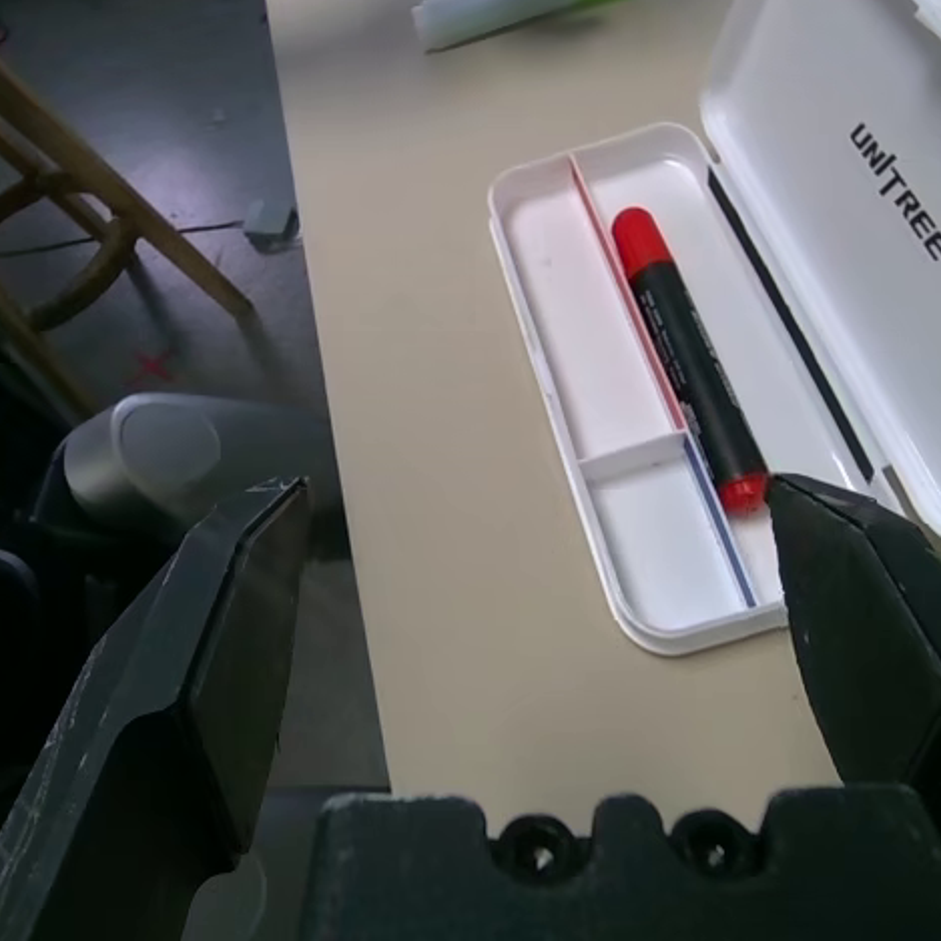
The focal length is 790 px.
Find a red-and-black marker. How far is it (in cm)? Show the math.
Position in the image: (681, 340)
Edges: (666, 370), (713, 350)
Apparent size = √((713 − 666)² + (370 − 350)²) = 51 px
Actual size ≈ 1.6 cm
Depth = focal length × actual size / apparent size = 790 × 1.6 / 51 = 24.8 cm
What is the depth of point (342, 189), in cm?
34.3
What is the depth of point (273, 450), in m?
0.48
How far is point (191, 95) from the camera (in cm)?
155.9
